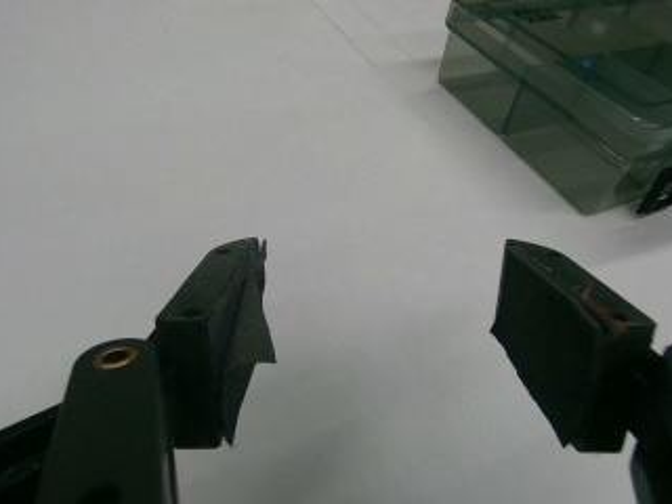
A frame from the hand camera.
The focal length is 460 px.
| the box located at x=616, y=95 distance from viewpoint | 7 inches |
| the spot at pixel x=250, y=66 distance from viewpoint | 10 inches |
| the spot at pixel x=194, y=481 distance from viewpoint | 5 inches |
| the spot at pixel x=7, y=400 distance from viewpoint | 5 inches |
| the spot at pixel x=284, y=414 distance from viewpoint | 5 inches |
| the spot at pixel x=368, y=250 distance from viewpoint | 7 inches |
